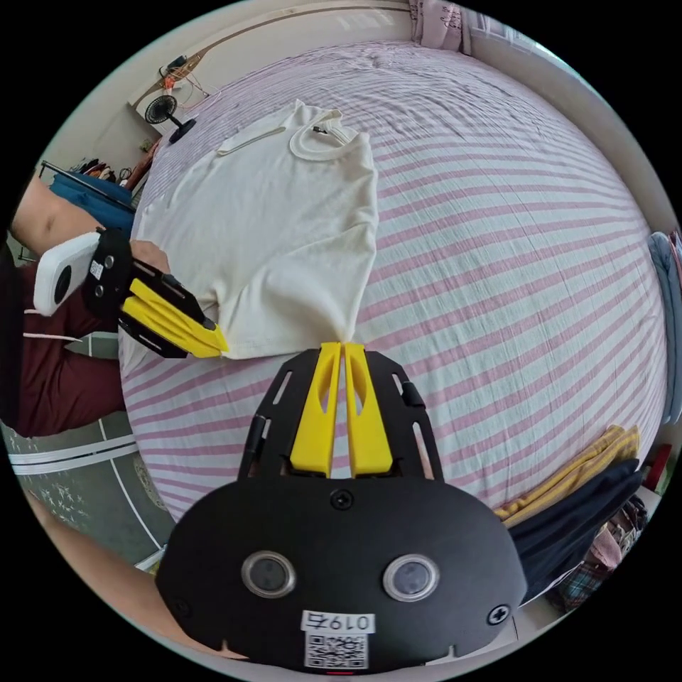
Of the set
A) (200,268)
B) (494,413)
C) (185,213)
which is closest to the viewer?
(494,413)

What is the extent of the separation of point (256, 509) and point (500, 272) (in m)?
0.276

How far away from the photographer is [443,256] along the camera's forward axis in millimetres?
192

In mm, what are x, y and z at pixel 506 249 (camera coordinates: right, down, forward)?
(198, -116, 174)

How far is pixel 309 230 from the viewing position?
22.1cm

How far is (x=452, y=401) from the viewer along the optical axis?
181 mm

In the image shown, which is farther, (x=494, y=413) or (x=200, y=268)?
(x=200, y=268)

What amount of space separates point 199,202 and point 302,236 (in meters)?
0.306

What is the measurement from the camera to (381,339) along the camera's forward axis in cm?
20.2

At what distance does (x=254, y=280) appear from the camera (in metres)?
0.232

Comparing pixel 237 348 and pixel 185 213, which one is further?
pixel 185 213

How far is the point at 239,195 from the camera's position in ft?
0.840

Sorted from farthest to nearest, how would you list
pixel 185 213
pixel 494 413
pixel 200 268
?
pixel 185 213
pixel 200 268
pixel 494 413

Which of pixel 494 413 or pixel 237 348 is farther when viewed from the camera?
pixel 237 348

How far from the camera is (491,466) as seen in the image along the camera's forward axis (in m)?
0.163

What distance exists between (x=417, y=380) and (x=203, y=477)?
36.9 centimetres

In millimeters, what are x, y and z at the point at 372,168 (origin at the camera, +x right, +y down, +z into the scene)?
(37, -223, 191)

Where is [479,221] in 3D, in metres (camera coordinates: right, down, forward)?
(0.166, -0.151, 0.181)

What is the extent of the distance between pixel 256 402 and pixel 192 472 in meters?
0.227

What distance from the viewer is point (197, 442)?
0.248 metres

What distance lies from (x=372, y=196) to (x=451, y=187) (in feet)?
0.370

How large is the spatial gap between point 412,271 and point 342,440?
0.198 metres

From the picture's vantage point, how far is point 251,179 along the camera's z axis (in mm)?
254
